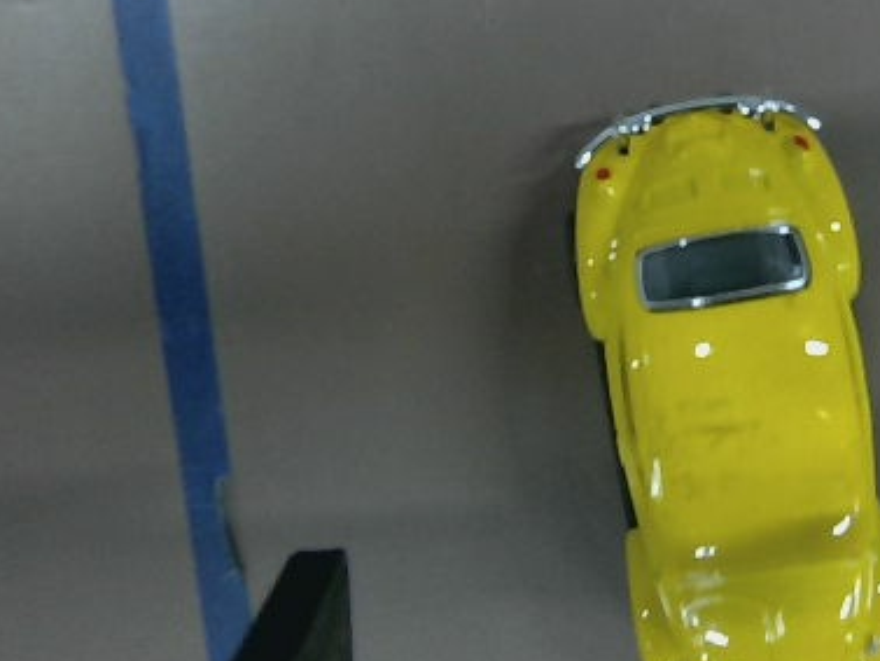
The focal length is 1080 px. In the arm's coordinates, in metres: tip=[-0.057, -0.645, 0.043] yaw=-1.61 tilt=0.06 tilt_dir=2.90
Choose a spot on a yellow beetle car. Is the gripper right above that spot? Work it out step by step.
Yellow beetle car: pixel (715, 251)
Spot straight below the gripper: (664, 532)
Offset right in the image: about 0.008 m
Offset up in the image: about 0.046 m
Image right, in the arm's axes = (cos(yaw), sin(yaw)) = (cos(-1.61), sin(-1.61)) = (-0.039, -0.999)
Image up, in the arm's axes = (-sin(yaw), cos(yaw)) = (0.999, -0.039)
Move = offset right * image right + offset up * image up = 0.008 * (-0.039, -0.999) + 0.046 * (0.999, -0.039) = (0.046, -0.010) m
Goal = tip + move = (-0.057, -0.645) + (0.046, -0.010) = (-0.011, -0.655) m
Distance to move = sqrt(0.046^2 + (-0.010)^2) = 0.047 m
Lined up (within 0.02 m)? 0.047 >= 0.02, so no
